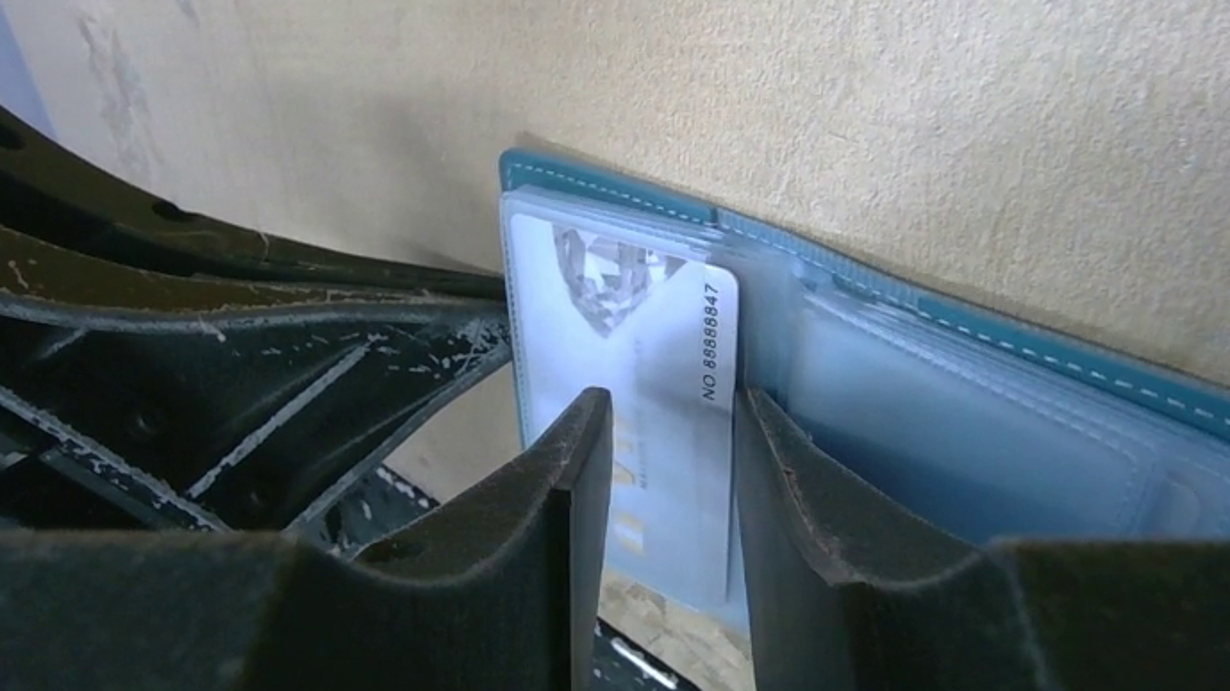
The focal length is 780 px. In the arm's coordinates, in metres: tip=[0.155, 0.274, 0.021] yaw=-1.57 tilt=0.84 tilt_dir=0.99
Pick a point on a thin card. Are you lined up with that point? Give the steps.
Thin card: at (625, 308)
Going straight down, the gripper lands at: (679, 400)
Gap right in the picture ≈ -0.014 m
Gap up in the picture ≈ 0.016 m
Picture right, in the arm's axes = (cos(yaw), sin(yaw)) = (cos(-1.57), sin(-1.57)) = (0.001, -1.000)
Picture up, in the arm's axes = (-sin(yaw), cos(yaw)) = (1.000, 0.001)
Move = gap right · picture right + gap up · picture up = -0.014 · (0.001, -1.000) + 0.016 · (1.000, 0.001) = (0.016, 0.014) m
New position = tip + move = (0.155, 0.274) + (0.016, 0.014) = (0.171, 0.288) m
Length of the move = √(0.016² + 0.014²) = 0.021 m
Lined up (within 0.02 m)? 0.021 ≥ 0.02, so no
